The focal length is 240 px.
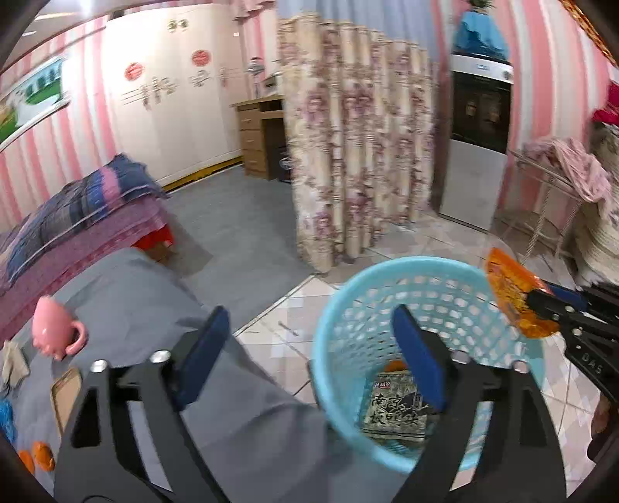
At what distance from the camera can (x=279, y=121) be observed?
5.910 feet

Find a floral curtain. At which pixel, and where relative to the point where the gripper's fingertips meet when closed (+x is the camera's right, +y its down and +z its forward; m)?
[356,154], offset (0.161, -0.346, 0.633)

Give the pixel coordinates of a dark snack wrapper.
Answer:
(398, 410)

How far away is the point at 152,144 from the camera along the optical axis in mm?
1842

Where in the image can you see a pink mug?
(53, 330)

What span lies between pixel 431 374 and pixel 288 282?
0.943m

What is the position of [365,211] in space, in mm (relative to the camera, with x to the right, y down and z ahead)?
(224, -136, 927)

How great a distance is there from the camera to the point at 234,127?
2434 millimetres

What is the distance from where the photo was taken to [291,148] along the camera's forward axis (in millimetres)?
712

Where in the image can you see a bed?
(69, 216)

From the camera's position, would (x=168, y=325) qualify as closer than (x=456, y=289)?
Yes

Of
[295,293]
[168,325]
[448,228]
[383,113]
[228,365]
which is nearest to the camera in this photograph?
[228,365]

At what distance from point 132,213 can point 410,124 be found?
4.299 feet

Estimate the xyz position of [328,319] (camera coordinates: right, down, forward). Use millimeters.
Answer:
(18, 70, 222)

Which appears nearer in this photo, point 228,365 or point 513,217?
point 228,365

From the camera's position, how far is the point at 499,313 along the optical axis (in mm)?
218

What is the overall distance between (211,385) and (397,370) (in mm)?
311

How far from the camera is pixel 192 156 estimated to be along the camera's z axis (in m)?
2.224

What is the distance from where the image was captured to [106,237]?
2.674ft

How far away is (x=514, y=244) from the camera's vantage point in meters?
1.036

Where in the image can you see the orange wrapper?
[510,290]

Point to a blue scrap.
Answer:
(5,417)

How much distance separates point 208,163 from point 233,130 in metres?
0.479
